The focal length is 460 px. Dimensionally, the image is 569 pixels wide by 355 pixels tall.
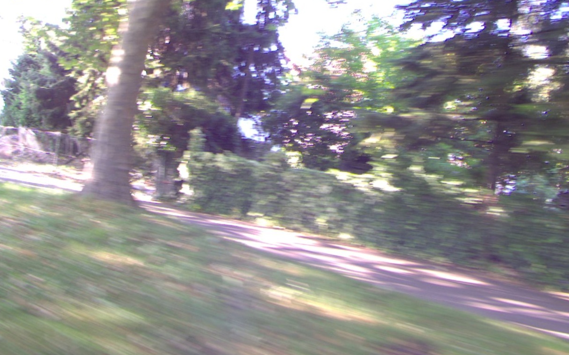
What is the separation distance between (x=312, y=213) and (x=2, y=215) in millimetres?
7050

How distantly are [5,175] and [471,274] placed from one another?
14.4 meters

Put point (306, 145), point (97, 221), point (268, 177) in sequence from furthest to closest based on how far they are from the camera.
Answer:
point (306, 145)
point (268, 177)
point (97, 221)

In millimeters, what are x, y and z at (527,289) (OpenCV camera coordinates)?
(4449, 1983, 8646)

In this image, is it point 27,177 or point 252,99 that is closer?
point 27,177

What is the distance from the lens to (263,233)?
10.6 metres

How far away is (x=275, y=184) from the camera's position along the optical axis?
1205cm

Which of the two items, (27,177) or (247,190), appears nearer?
(247,190)

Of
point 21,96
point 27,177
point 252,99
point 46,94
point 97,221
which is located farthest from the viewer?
point 21,96

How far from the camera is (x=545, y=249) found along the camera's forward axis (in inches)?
363

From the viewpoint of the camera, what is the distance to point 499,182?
11398mm

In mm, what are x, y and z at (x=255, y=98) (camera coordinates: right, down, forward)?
(-1295, -3449, 20597)

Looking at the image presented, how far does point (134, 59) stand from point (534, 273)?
847 centimetres

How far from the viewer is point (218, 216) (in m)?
12.4

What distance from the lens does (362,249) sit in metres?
10.4

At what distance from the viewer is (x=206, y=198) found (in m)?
12.9

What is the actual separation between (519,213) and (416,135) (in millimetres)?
2536

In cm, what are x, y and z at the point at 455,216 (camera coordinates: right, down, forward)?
(363, 80, 996)

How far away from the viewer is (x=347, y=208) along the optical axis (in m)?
11.1

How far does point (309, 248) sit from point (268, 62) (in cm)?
1193

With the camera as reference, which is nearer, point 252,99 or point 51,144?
point 252,99

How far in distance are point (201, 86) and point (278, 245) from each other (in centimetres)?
899

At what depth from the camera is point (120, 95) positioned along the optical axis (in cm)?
759
